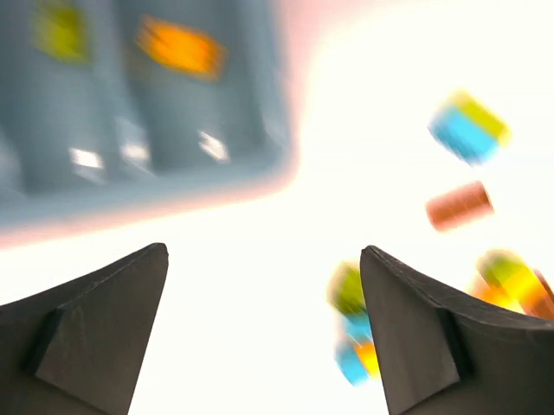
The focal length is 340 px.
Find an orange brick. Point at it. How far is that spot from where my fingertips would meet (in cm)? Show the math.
Where the fingertips would meet: at (261, 251), depth: about 14.9 cm
Orange brick: at (177, 48), depth: about 31.8 cm
Forward = object depth - fingertip depth = 31.8 - 14.9 = 16.9 cm
Right of the fingertips: about -8.6 cm
Down from the fingertips: about -17.3 cm
Straight-line distance = sqrt(forward^2 + right^2 + down^2) = sqrt(16.9^2 + (-8.6)^2 + (-17.3)^2) = 25.7 cm
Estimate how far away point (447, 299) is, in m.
0.085
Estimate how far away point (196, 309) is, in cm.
36.0
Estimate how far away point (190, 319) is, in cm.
36.1
